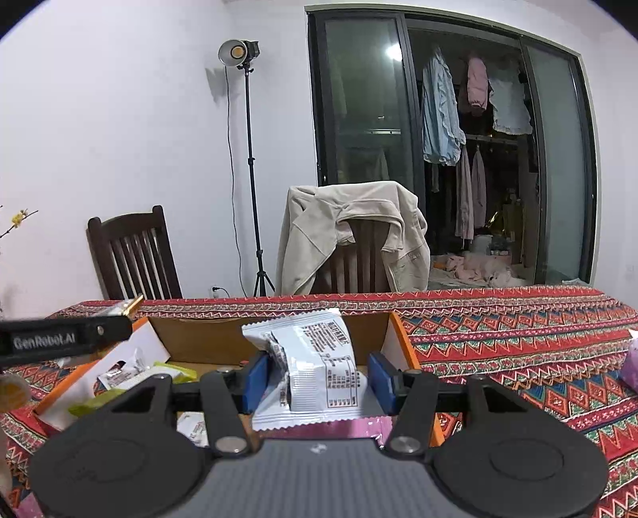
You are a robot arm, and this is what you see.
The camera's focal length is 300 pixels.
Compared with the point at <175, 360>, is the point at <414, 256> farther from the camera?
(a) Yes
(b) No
(a)
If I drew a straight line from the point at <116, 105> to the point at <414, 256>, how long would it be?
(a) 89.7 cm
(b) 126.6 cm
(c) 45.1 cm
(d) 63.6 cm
(b)
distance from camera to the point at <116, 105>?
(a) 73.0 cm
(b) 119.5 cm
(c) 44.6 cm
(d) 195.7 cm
(a)
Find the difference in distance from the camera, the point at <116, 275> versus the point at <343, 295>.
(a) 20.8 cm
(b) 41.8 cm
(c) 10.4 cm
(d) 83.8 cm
(a)
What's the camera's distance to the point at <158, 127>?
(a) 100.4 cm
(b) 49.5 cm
(a)
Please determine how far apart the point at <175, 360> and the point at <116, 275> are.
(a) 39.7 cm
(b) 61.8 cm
(b)
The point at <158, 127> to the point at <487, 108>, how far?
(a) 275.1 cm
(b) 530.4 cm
(a)
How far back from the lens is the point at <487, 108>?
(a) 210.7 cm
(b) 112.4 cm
(a)
